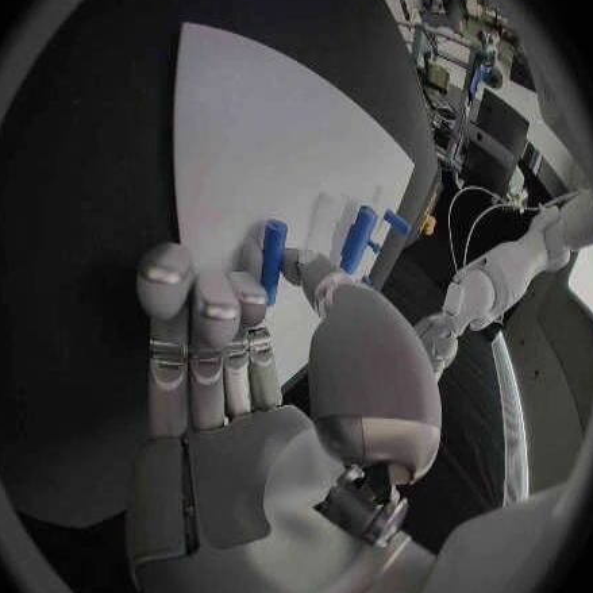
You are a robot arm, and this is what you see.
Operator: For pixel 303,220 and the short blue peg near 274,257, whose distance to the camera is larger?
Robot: Pixel 303,220.
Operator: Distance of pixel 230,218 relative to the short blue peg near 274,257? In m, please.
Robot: 0.037 m.
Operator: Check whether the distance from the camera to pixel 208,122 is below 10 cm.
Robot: Yes.
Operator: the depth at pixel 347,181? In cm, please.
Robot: 15.8 cm.
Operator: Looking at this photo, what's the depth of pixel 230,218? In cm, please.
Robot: 10.0 cm.
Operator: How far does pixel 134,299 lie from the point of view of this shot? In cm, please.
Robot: 8.2 cm.
